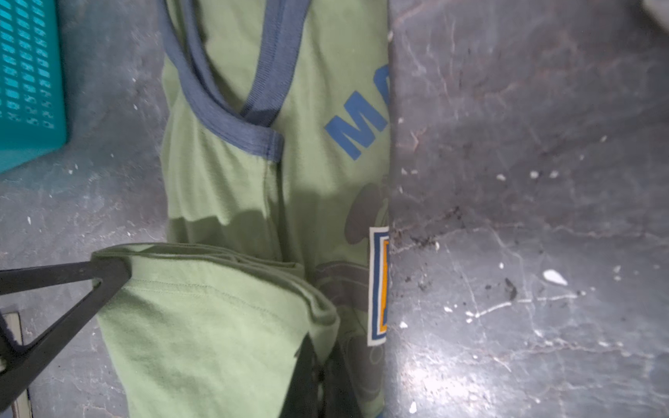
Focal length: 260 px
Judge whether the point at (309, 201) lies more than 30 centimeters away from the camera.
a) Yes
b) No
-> b
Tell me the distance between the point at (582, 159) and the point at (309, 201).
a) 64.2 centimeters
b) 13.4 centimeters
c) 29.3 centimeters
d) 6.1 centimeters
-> b
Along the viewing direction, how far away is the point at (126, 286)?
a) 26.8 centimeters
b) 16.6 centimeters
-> b
